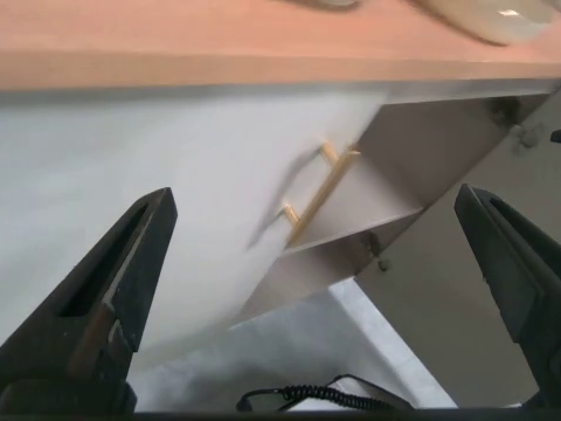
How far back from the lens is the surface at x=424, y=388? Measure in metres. 1.019
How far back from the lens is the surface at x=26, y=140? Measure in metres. 0.194
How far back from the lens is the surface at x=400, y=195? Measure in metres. 0.742
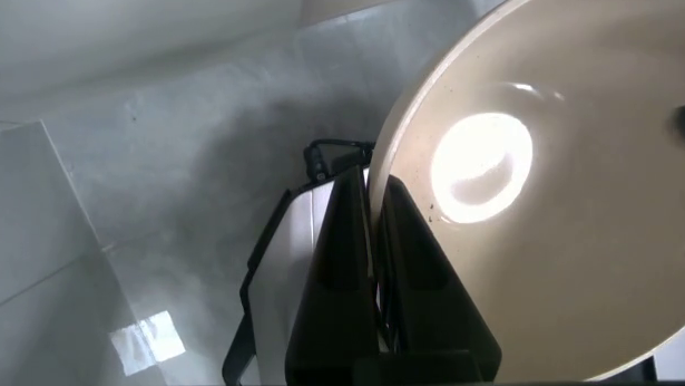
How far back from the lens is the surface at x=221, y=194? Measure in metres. 0.667
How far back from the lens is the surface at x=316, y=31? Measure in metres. 0.637
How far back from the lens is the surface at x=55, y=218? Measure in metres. 0.559
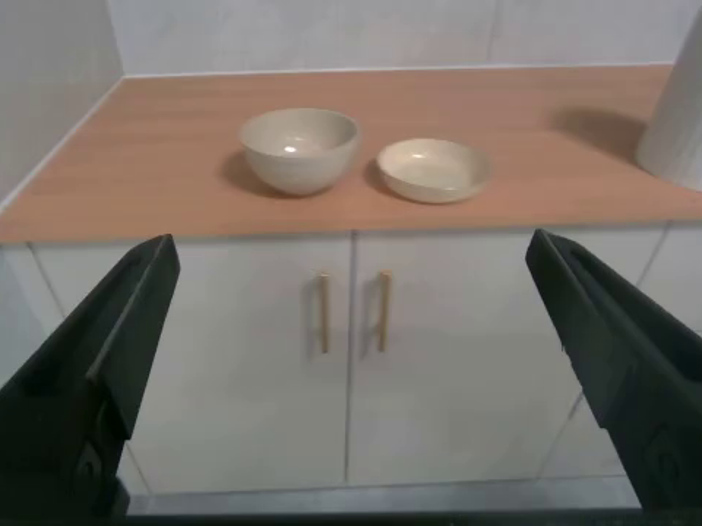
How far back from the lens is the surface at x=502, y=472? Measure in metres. 0.930
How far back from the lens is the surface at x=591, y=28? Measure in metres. 0.962
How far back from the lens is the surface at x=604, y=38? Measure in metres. 0.977
